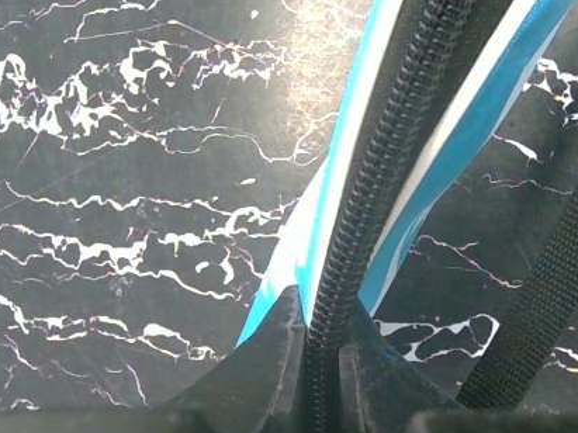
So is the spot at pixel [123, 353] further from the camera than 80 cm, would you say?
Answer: No
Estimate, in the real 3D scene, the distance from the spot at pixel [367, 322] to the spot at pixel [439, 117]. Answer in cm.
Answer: 4.2
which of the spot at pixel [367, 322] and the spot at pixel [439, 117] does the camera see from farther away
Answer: spot at pixel [367, 322]
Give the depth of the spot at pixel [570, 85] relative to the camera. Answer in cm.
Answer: 30.0
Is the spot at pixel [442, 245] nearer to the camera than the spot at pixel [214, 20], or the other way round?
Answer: spot at pixel [442, 245]
